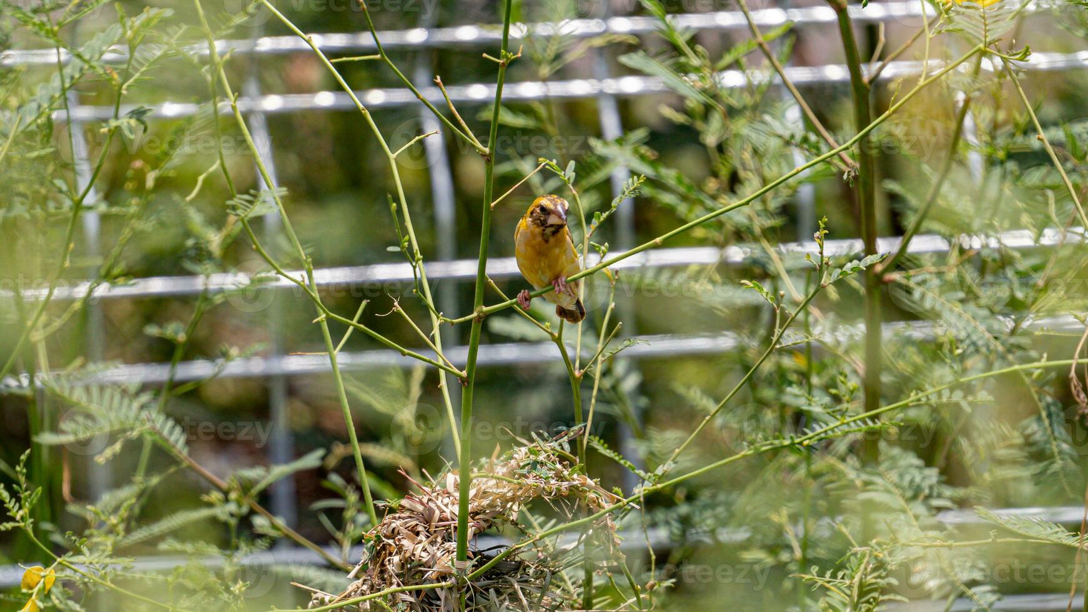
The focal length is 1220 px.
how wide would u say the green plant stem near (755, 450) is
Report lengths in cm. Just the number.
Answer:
0.5
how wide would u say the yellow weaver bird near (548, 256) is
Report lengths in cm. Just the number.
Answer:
6.3
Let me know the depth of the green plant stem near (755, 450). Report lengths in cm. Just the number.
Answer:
98.6
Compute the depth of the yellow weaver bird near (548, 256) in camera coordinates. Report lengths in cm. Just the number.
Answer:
126.2
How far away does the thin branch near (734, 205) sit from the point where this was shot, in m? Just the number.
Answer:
0.884
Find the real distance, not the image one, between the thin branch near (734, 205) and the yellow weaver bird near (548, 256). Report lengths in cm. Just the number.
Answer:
40.2
